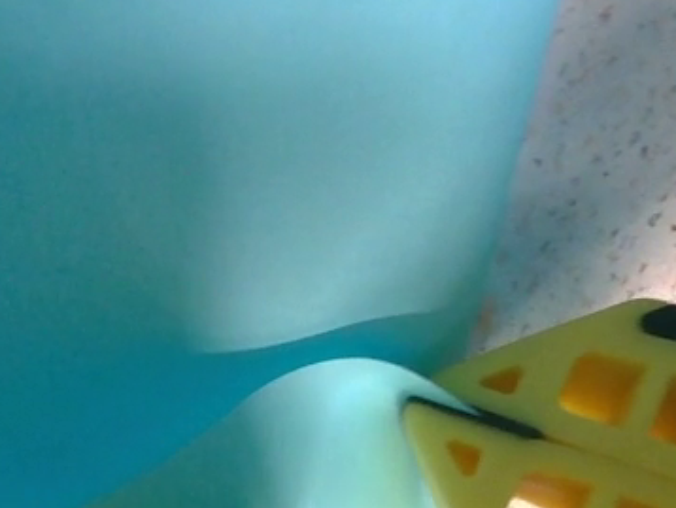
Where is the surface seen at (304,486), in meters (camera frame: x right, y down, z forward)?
(-0.005, 0.037, 0.115)

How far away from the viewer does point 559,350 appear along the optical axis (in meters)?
0.113

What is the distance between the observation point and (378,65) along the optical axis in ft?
0.305

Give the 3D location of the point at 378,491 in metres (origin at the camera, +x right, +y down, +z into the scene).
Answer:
(0.007, 0.043, 0.129)

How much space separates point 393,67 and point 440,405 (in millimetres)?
53

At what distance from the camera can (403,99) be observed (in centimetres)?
9.8

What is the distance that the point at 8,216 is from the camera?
69 mm

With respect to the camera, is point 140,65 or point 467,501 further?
point 467,501

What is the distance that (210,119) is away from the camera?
0.080 meters

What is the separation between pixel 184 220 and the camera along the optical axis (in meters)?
0.083

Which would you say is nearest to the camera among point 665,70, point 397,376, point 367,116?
point 367,116

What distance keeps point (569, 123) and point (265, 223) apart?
60 millimetres

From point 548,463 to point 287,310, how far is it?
0.043 m

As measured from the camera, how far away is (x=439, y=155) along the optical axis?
107 millimetres

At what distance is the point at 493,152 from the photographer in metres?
0.115

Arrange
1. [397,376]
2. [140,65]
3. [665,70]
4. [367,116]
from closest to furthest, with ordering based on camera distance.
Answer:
[140,65] → [367,116] → [397,376] → [665,70]

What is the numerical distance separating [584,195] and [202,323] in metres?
0.080

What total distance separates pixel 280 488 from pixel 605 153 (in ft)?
0.269

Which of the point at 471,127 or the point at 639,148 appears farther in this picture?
the point at 639,148

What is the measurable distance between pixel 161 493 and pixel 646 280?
0.402ft

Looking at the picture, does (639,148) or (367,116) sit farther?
(639,148)

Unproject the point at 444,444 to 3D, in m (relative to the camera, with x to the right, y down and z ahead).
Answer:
(0.016, 0.029, 0.111)

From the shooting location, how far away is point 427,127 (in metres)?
0.103
